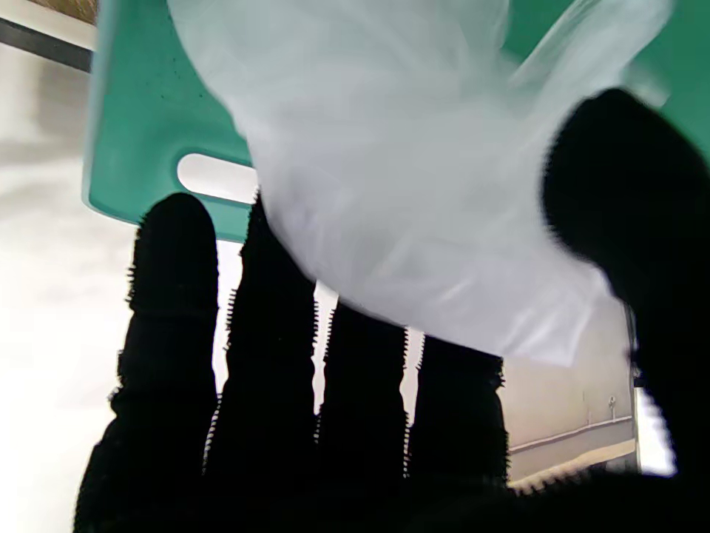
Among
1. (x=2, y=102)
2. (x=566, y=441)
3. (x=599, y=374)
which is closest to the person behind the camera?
(x=2, y=102)

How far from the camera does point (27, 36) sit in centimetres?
30.3

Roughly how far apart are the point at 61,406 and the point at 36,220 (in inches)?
5.94

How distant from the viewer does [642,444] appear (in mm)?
929

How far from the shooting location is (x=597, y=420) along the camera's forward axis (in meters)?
0.808

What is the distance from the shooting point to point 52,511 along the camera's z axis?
31.0 cm

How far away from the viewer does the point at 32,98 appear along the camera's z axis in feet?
1.036

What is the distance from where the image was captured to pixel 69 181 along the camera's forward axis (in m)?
0.330

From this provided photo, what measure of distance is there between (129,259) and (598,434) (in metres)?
0.888

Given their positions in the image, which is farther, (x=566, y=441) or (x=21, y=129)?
(x=566, y=441)

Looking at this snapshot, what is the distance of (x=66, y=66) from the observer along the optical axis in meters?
0.330

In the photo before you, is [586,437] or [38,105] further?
[586,437]

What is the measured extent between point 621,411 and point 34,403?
102.4 centimetres

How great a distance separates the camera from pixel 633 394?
92.1 cm

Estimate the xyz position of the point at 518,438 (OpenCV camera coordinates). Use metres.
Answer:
(0.259, 0.272, 0.640)

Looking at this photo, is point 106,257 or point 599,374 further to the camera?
point 599,374

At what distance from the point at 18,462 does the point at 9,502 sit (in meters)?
0.028

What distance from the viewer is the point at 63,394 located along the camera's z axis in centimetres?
32.4

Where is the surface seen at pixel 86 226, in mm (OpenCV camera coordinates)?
(-226, -34, 338)

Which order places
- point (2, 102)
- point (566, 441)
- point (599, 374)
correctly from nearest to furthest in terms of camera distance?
point (2, 102)
point (566, 441)
point (599, 374)

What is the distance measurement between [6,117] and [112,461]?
34.8 cm

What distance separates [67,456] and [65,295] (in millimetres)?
129

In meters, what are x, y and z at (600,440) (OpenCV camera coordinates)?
(0.488, 0.345, 0.804)
